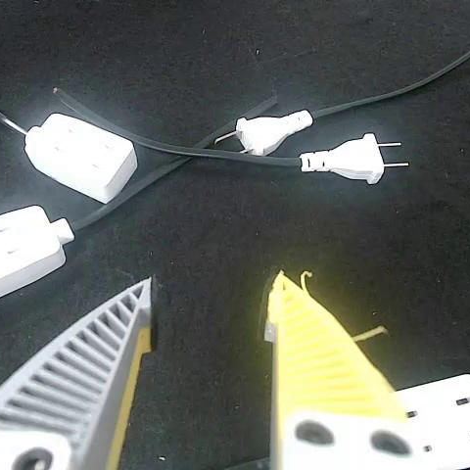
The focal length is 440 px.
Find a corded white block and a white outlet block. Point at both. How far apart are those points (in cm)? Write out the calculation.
Corded white block: pixel (92, 161), depth ≈ 21.1 cm
White outlet block: pixel (457, 430), depth ≈ 15.7 cm
Gap in the image plane ≈ 17.5 cm
Depth gap = 21.1 - 15.7 = 5.4 cm
Straight-line distance = √(gap in the image plane² + depth gap²) = √(17.5² + 5.4²) = 18.3 cm
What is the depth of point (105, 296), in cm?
20.0
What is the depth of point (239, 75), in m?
0.260
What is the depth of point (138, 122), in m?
0.246
